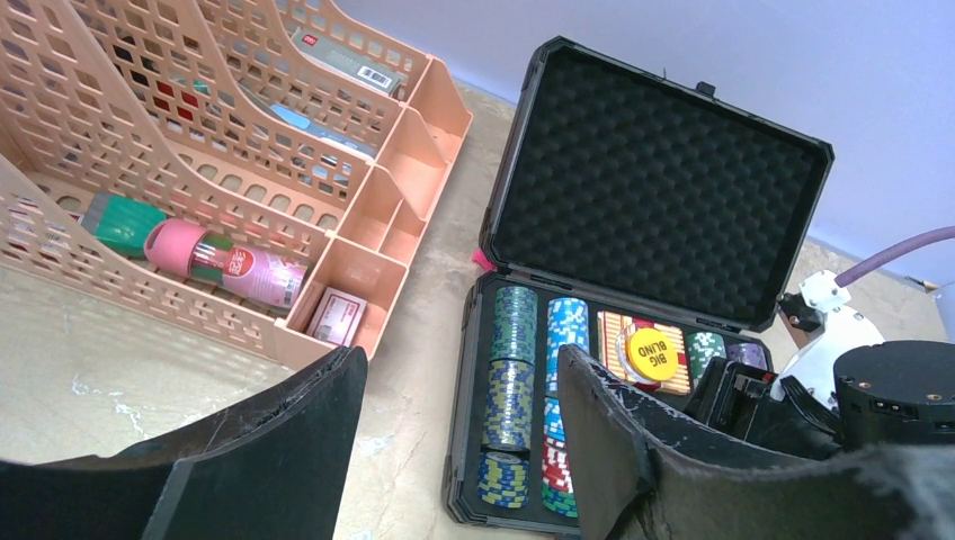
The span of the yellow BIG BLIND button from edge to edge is 0.050 meters.
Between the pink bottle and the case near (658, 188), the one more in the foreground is the pink bottle.
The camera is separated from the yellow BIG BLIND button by 0.431 meters.
